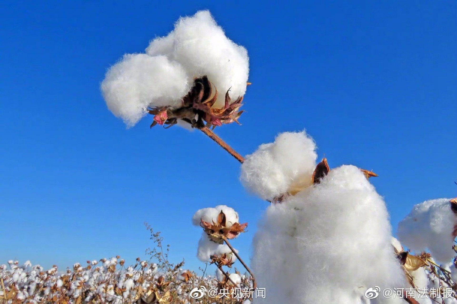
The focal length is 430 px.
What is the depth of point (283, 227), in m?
0.229
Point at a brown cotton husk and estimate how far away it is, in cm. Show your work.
Pixel: (199, 108)
Opposite edges: (150, 113), (242, 101)
Apparent size = sqrt((242 - 150)^2 + (113 - 101)^2) = 93 px
True size ≈ 6.0 cm
Depth = focal length * true size / apparent size = 430 * 6.0 / 93 = 27.7 cm
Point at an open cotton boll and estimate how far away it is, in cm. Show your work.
Pixel: (206, 54)
Opposite edges: (172, 30), (245, 83)
Apparent size = sqrt((245 - 172)^2 + (83 - 30)^2) = 90 px
True size ≈ 5.6 cm
Depth = focal length * true size / apparent size = 430 * 5.6 / 90 = 26.8 cm
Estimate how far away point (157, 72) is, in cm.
25.3
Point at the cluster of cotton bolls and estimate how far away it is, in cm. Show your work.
Pixel: (176, 69)
Opposite edges: (103, 96), (240, 46)
Apparent size = sqrt((240 - 103)^2 + (96 - 46)^2) = 146 px
True size ≈ 8.9 cm
Depth = focal length * true size / apparent size = 430 * 8.9 / 146 = 26.2 cm
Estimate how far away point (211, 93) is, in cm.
27.3
